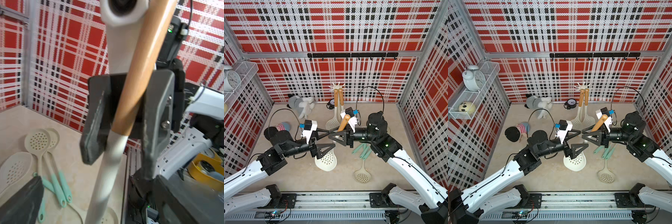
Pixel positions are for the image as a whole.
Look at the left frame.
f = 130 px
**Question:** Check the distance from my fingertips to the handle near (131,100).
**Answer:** Around 6.3 centimetres

